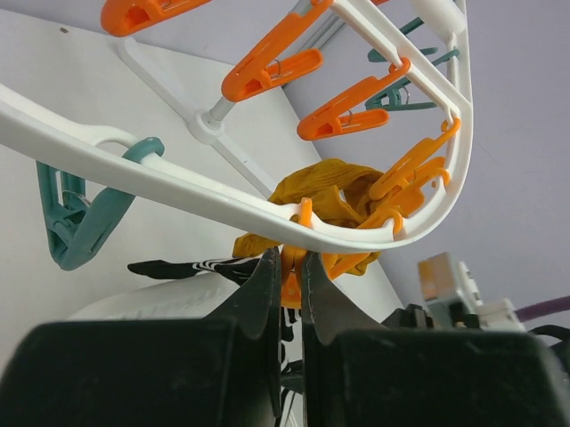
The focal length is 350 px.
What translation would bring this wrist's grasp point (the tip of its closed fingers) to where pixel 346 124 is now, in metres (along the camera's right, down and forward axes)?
(0.037, -0.079, 0.082)

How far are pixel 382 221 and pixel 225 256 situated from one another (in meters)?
0.382

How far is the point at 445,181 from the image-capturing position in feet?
0.669

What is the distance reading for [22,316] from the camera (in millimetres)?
320

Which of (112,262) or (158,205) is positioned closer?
(112,262)

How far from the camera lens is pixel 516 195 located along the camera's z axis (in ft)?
2.092

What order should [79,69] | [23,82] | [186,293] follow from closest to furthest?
[186,293], [23,82], [79,69]

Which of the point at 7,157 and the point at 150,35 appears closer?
the point at 7,157

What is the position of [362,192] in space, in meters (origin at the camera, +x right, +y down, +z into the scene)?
(0.039, -0.011, 0.185)

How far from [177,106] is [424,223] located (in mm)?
516

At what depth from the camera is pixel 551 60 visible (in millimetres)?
576

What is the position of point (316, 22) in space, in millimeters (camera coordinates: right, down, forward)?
(63, -444, 800)

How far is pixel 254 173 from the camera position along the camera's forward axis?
0.624 m

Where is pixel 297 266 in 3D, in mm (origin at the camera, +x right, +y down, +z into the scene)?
(3, 18, 120)

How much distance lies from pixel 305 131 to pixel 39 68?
422 millimetres

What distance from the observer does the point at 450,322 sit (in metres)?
0.216

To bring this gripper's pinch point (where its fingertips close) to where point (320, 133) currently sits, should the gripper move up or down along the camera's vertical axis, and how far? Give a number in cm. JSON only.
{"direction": "up", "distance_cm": 7.4}

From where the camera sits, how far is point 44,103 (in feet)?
1.416

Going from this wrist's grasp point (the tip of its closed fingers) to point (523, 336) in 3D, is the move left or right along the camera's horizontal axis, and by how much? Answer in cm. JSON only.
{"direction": "right", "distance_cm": 2.2}

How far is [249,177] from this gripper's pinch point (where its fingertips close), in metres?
0.489

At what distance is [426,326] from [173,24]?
628mm

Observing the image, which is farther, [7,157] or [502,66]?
[502,66]

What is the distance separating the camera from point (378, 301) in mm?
734

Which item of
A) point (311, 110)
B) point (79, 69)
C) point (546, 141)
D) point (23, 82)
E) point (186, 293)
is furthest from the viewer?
point (311, 110)

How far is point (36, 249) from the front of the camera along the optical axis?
35.3cm

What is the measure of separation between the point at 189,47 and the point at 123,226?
0.423m
